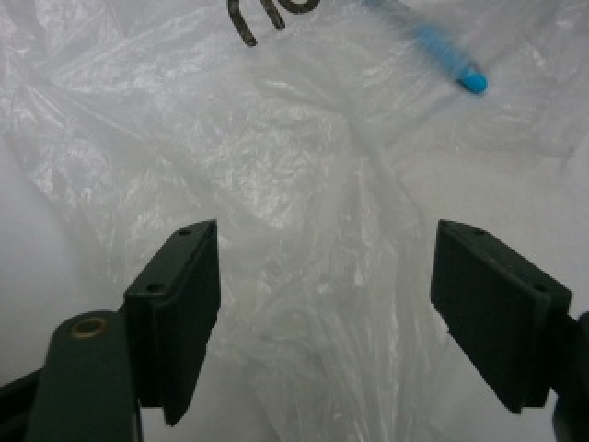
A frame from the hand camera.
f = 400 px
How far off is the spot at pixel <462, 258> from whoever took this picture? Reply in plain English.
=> Maybe 8.8 centimetres.
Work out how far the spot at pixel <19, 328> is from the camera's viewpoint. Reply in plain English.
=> About 14.7 centimetres.
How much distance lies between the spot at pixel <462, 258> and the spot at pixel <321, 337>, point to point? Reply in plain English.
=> That's roughly 7.2 centimetres.
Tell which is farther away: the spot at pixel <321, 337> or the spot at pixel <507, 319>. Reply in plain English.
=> The spot at pixel <321, 337> is more distant.
